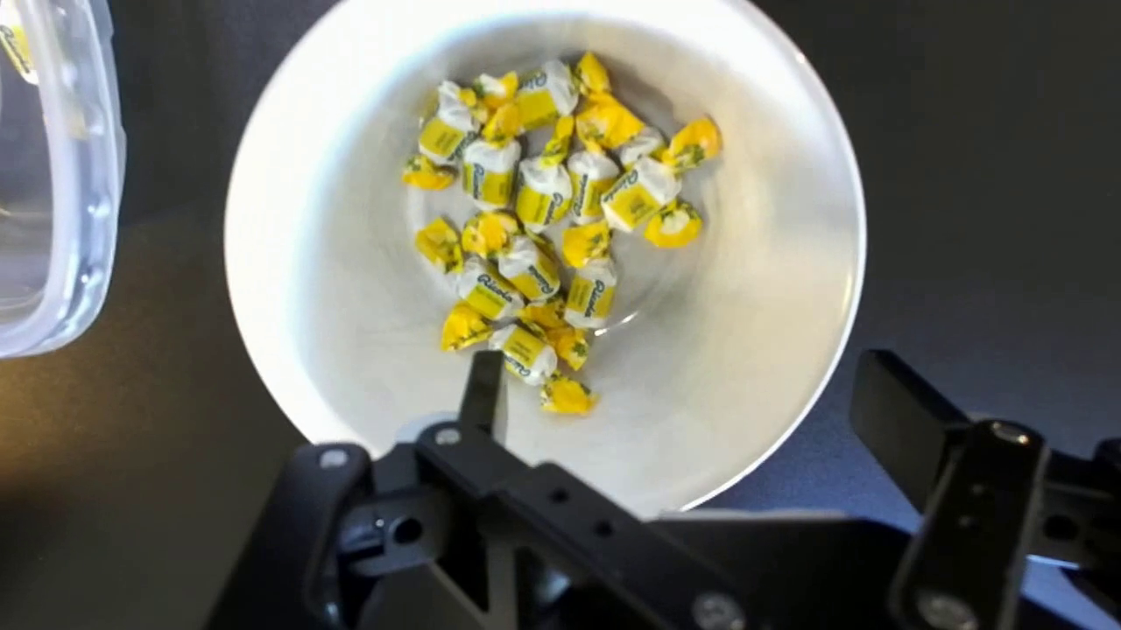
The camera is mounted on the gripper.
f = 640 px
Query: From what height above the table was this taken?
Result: About 229 millimetres
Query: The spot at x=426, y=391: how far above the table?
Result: About 45 millimetres
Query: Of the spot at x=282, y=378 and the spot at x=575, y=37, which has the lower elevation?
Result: The spot at x=575, y=37
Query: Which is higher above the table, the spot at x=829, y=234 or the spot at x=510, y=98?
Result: The spot at x=829, y=234
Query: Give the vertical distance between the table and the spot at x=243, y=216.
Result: About 75 millimetres
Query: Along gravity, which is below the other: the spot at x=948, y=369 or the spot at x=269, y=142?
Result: The spot at x=948, y=369
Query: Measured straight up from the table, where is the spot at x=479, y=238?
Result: About 28 millimetres
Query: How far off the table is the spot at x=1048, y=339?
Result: About 0 millimetres
